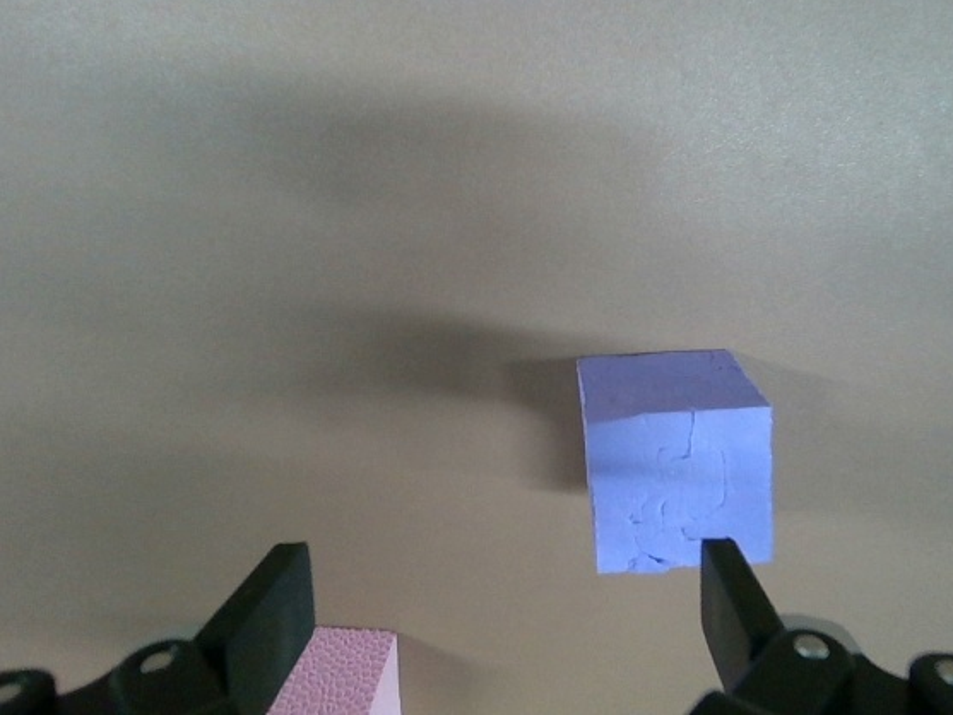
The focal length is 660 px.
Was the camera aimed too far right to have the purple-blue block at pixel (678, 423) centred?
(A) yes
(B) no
B
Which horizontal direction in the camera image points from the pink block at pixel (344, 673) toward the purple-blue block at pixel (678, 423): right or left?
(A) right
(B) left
A
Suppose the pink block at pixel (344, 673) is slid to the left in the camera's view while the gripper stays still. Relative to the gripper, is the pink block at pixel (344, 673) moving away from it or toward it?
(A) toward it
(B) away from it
B
